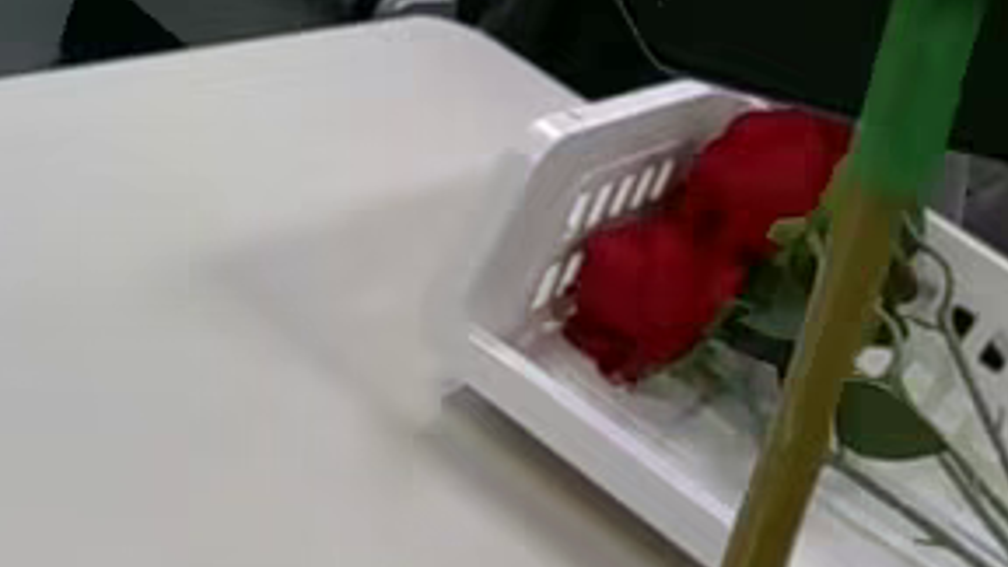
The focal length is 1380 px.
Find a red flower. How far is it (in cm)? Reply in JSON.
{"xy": [642, 299], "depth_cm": 62.7}
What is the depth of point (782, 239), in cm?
63.6
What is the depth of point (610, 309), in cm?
63.2
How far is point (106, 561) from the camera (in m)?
0.42
